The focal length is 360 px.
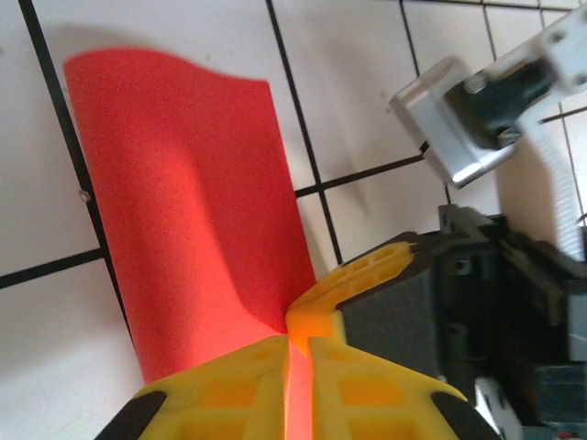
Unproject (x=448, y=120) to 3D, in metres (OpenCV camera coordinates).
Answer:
(0.052, -0.034, 0.120)

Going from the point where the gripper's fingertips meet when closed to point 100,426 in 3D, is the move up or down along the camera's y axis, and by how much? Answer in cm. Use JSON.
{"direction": "down", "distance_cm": 3.7}

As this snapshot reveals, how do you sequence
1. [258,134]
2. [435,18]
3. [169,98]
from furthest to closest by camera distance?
[435,18], [258,134], [169,98]

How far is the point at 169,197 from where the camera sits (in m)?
0.143

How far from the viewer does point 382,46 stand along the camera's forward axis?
21.4 cm

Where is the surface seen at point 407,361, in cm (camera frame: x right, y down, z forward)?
(4.2, 5.1, 13.1)

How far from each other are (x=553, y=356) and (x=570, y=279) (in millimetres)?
22

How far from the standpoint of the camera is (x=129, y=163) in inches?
5.33

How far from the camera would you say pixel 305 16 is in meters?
0.185

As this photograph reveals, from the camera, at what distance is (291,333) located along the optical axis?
0.161 metres

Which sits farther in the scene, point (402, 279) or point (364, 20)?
point (364, 20)

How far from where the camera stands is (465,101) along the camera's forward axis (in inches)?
4.42

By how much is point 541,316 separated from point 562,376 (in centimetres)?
1.6

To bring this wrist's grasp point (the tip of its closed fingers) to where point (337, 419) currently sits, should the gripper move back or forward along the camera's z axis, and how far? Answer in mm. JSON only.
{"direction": "back", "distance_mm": 37}

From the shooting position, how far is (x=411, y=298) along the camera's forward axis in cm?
12.6

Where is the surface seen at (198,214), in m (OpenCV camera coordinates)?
(-0.038, -0.003, 0.148)

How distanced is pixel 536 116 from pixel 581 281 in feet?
0.163

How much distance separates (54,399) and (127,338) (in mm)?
28

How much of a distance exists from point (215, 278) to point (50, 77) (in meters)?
0.093

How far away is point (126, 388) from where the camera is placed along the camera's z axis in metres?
0.130

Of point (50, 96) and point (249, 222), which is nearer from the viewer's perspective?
point (50, 96)

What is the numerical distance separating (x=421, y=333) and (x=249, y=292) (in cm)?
7.1

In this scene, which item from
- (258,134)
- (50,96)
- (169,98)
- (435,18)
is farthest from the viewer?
(435,18)

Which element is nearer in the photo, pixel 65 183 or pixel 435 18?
pixel 65 183

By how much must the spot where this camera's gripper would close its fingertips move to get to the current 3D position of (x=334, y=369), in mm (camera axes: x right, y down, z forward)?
(7, -5, -21)

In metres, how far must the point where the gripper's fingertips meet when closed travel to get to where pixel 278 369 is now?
0.022

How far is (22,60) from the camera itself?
0.120m
